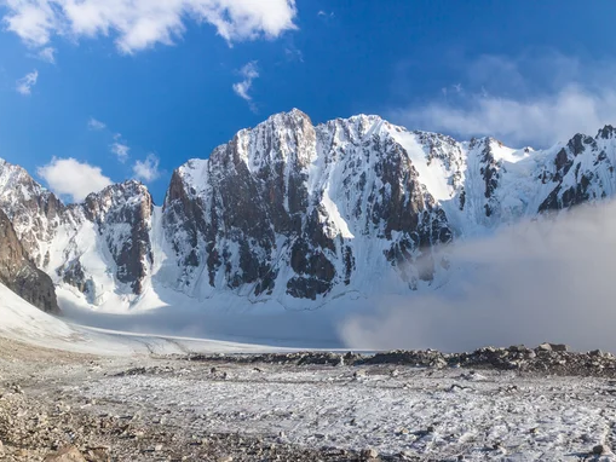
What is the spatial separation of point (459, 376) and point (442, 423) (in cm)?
811

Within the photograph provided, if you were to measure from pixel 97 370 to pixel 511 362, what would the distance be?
1047 inches

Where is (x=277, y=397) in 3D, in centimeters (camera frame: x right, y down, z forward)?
(-110, 609, 1899)

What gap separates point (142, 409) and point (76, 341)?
190 feet

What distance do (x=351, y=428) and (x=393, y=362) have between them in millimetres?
15178

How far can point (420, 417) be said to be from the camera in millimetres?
14629

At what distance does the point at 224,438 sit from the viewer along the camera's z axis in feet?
45.5

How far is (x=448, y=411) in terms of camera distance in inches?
592

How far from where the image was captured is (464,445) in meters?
12.1

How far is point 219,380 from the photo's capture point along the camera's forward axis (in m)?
25.7

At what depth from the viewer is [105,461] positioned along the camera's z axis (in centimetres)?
1139

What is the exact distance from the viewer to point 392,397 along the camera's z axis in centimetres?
1758

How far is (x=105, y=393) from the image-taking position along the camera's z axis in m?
22.5

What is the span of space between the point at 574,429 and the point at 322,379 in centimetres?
1305

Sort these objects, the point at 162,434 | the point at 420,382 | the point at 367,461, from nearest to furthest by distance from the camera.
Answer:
the point at 367,461 → the point at 162,434 → the point at 420,382

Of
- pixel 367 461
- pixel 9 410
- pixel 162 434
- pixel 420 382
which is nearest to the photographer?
pixel 367 461

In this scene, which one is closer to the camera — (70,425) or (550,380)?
(70,425)

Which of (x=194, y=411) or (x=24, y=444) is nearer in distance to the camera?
(x=24, y=444)

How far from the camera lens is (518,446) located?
38.3 feet

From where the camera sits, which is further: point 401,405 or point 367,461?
point 401,405

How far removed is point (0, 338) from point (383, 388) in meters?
46.4

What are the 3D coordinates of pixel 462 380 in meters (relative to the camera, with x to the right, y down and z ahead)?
(6.11, 5.89, 20.40)

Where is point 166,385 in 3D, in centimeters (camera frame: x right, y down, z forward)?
(-652, 711, 2395)
